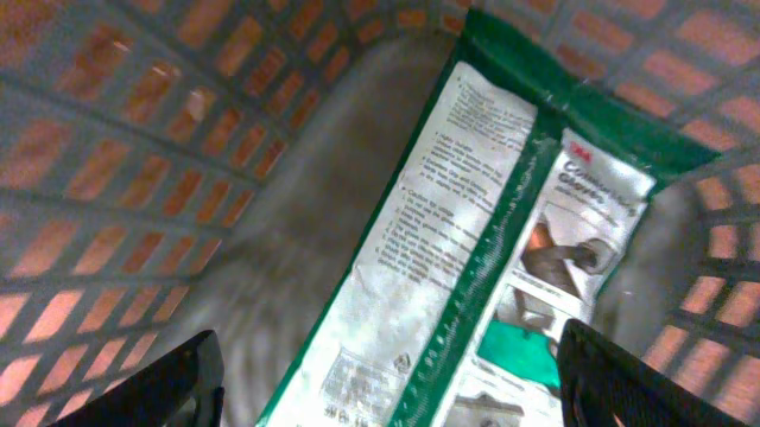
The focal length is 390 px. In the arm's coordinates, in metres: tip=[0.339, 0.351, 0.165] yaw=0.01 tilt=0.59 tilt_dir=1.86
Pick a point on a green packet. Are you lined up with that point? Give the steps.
Green packet: at (537, 164)
Spot straight below the gripper: (411, 307)
Gap right in the picture ~ 0.062 m
Gap up in the picture ~ 0.071 m
Picture right, in the arm's axes = (cos(yaw), sin(yaw)) = (cos(0.01), sin(0.01)) = (1.000, 0.010)
Picture up, in the arm's axes = (-sin(yaw), cos(yaw)) = (-0.010, 1.000)
Move = gap right * picture right + gap up * picture up = 0.062 * (1.000, 0.010) + 0.071 * (-0.010, 1.000) = (0.061, 0.072) m
Goal = tip + move = (0.339, 0.351) + (0.061, 0.072) = (0.400, 0.423) m
Length of the move = sqrt(0.061**2 + 0.072**2) = 0.094 m
Lined up (within 0.02 m)? 0.094 >= 0.02, so no
